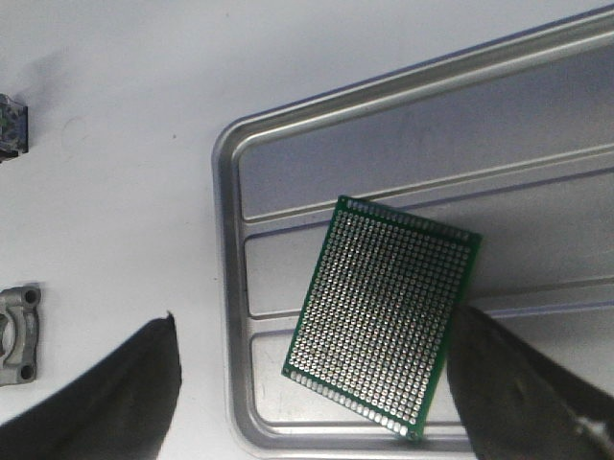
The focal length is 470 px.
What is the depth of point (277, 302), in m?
0.21
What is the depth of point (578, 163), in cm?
17.1
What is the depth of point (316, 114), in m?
0.22
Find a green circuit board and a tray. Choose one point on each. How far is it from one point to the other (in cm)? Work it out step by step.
Green circuit board: pixel (390, 278), depth ≈ 19.1 cm
Tray: pixel (486, 139), depth ≈ 18.5 cm
Gap across the image ≈ 6.6 cm
Depth gap = 19.1 − 18.5 = 0.6 cm
Straight-line distance = √(gap across the image² + depth gap²) = √(6.6² + 0.6²) = 6.6 cm
